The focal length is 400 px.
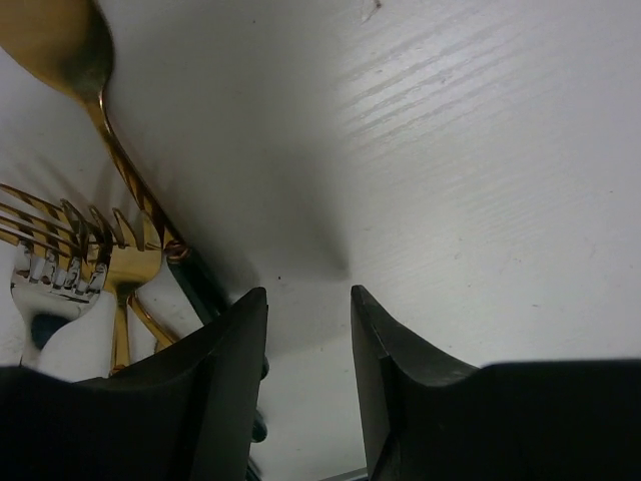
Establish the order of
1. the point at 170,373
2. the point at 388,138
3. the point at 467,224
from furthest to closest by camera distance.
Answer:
1. the point at 467,224
2. the point at 388,138
3. the point at 170,373

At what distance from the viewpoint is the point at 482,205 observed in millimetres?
139

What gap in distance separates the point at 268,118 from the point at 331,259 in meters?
0.060

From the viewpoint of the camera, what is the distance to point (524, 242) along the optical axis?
6.05 inches

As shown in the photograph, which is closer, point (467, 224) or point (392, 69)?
point (392, 69)

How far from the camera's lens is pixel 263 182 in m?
0.121

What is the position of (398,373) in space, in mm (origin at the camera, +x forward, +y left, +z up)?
(69, -13, -23)

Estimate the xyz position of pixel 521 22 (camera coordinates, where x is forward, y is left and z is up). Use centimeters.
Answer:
(10.0, -5.1, 5.7)

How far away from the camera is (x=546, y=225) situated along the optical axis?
0.491 feet

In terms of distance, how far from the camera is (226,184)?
0.120 metres

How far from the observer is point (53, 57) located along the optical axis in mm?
88

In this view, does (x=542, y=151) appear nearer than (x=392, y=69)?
No

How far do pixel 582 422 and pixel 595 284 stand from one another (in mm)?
183

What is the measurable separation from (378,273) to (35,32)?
0.125 metres

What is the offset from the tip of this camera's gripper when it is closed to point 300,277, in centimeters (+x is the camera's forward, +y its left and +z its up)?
(0.4, 0.3, 0.6)

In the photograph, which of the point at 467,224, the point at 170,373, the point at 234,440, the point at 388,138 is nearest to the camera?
the point at 170,373

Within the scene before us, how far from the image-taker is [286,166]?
0.119m

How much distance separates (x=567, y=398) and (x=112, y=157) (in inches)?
4.40

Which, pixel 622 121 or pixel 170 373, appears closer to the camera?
pixel 170 373

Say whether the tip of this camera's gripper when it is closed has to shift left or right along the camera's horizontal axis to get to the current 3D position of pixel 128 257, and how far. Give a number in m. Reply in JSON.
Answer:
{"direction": "left", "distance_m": 0.058}

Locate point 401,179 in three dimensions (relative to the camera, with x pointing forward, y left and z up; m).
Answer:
(0.127, -0.025, 0.020)

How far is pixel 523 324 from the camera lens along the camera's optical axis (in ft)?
0.636

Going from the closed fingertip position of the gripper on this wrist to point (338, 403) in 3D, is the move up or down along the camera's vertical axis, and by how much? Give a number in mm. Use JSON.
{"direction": "down", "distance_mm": 75}

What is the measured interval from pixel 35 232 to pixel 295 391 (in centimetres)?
14.9

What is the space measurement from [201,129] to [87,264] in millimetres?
61

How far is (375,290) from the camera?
0.539ft

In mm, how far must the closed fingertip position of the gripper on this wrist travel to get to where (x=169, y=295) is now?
53
